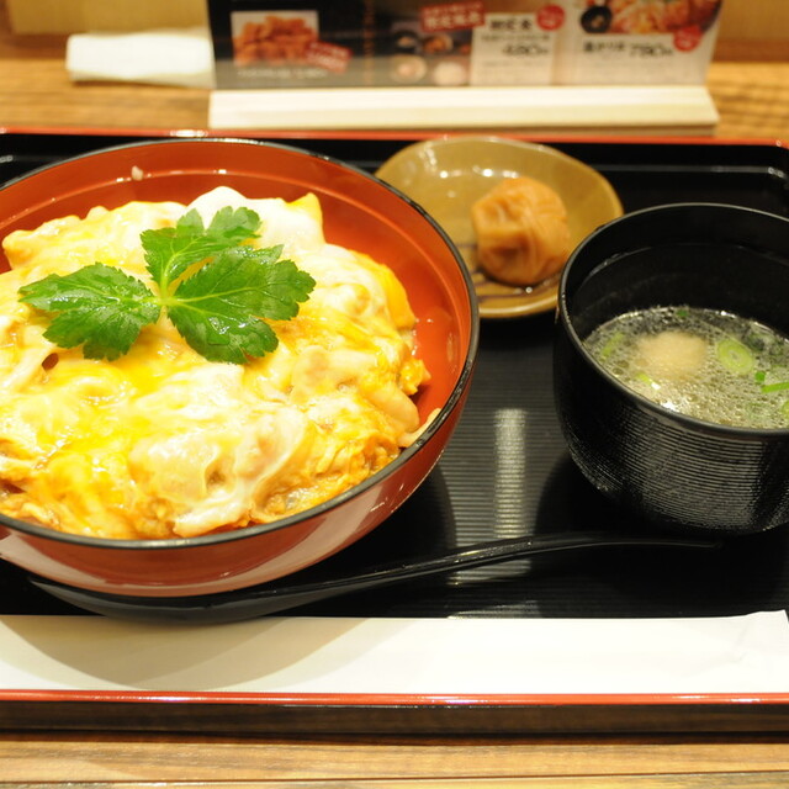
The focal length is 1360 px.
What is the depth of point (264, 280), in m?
0.431
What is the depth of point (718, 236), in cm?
47.0
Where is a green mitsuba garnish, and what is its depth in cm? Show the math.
Pixel: (185, 291)
Endpoints: (22, 301), (308, 276)
Apparent size = sqrt((308 - 22)**2 + (301 - 276)**2) = 287 px
Actual size ~ 9.0 cm
Distance = focal length * actual size / apparent size = 1360 * 9.0 / 287 = 42.6 cm
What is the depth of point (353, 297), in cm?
44.1
